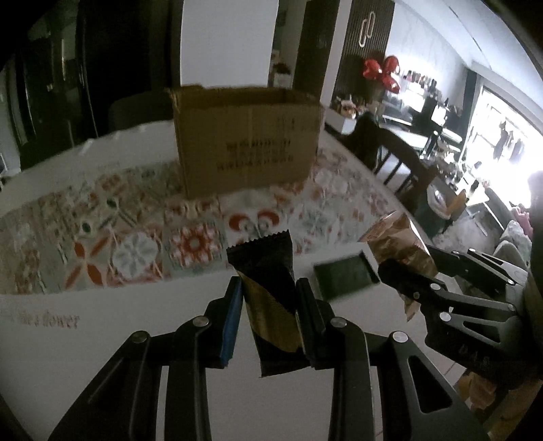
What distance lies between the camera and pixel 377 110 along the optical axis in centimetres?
204.6

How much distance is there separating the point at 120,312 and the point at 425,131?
4.035 metres

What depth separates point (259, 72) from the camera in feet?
3.665

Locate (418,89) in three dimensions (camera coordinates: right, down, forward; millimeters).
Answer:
(2314, -2188, 2028)

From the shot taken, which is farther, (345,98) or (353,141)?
(345,98)

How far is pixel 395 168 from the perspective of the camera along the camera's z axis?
54.9cm

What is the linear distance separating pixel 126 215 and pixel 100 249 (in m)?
0.073

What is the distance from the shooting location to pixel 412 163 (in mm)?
485

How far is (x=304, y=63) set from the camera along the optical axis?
238.5cm

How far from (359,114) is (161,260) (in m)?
2.479

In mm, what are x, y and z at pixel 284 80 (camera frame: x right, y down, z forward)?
(263, -2500, 2816)

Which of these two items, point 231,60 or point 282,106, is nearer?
point 282,106

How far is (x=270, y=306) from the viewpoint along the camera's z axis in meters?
0.111

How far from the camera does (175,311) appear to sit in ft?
0.668

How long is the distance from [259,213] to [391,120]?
3203 millimetres

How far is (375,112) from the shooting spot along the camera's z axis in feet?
6.749

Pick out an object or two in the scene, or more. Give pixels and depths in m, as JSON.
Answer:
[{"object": "open brown cardboard box", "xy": [248, 139], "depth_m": 0.275}]

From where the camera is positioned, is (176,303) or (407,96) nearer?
(176,303)
